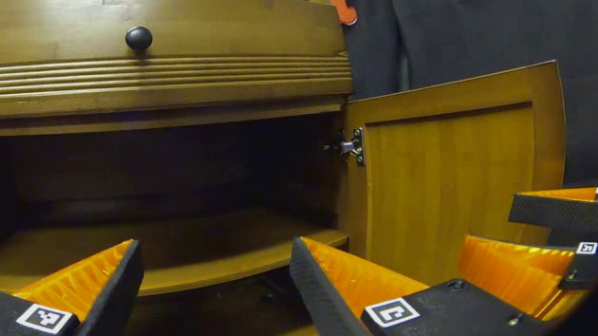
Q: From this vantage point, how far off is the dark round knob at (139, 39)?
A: 8.9 in
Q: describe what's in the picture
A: A wooden cabinet with its right-hand door swung open, showing a dark, mostly empty interior, with orange and black gripper fingers in the foreground.
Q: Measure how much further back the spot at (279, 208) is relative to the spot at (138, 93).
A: 13.6 in
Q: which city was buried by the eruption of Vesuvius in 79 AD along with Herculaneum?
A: Pompeii was buried in that eruption.
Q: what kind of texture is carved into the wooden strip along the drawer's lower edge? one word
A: grooves
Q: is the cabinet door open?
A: yes, it's open
